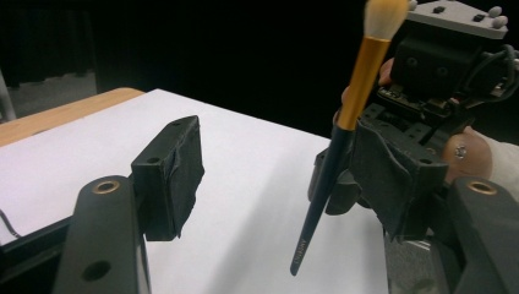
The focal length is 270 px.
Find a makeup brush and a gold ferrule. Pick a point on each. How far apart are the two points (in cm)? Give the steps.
Makeup brush: pixel (384, 11), depth ≈ 8.1 cm
Gold ferrule: pixel (373, 45), depth ≈ 8.6 cm
Offset across the image ≈ 0.8 cm
Depth offset = 8.6 - 8.1 = 0.5 cm
Distance = √(offset across the image² + depth offset²) = √(0.8² + 0.5²) = 0.9 cm
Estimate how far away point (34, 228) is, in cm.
25.9
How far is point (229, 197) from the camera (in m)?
0.341
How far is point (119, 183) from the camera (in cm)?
7.0
